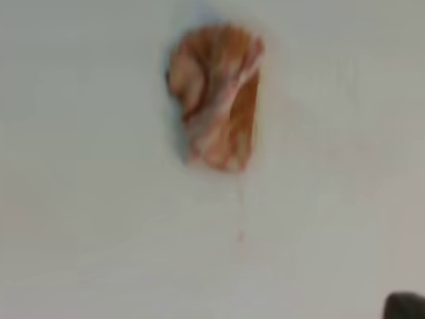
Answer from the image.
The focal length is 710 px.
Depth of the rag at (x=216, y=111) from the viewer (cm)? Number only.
47.8
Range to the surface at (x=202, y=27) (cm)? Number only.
51.3
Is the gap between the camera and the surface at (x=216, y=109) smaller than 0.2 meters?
no
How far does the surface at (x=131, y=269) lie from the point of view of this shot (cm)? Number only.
46.9
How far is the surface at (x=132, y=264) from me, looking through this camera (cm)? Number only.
47.0
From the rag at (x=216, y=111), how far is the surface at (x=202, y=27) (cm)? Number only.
7.3
